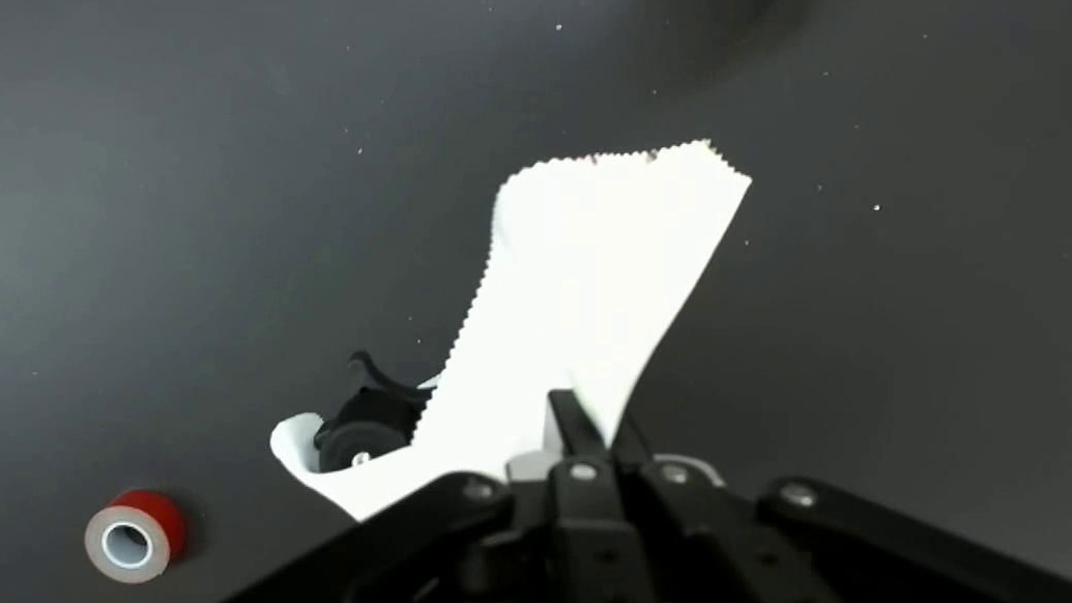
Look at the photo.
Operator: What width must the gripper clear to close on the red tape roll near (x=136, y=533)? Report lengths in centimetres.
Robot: 5.8
